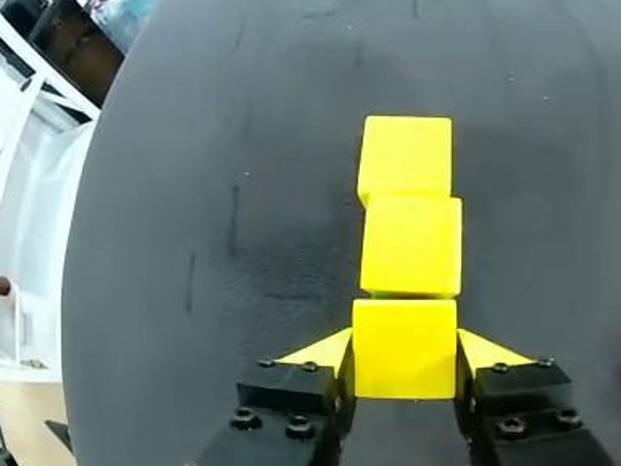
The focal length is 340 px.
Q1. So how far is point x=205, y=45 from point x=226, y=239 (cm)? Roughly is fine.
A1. 20 cm.

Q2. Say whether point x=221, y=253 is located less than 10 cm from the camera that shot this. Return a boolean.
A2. False

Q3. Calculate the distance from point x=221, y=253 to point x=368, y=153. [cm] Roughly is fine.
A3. 14 cm.

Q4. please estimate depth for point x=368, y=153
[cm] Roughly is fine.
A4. 11 cm.

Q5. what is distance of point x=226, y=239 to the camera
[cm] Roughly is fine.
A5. 22 cm.

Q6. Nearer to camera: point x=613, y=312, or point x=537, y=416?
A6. Point x=537, y=416.

